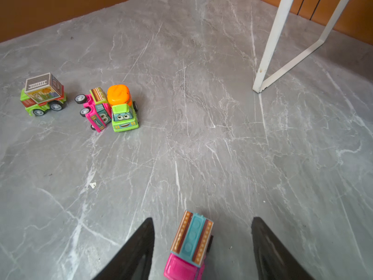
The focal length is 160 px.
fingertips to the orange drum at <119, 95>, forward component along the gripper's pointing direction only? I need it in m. roughly 0.130 metres
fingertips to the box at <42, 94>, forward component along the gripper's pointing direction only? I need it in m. roughly 0.146 metres
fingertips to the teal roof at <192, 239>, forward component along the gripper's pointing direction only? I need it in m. roughly 0.011 metres
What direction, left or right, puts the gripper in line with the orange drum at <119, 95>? left
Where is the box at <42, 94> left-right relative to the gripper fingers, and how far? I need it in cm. left: 20.7 centimetres
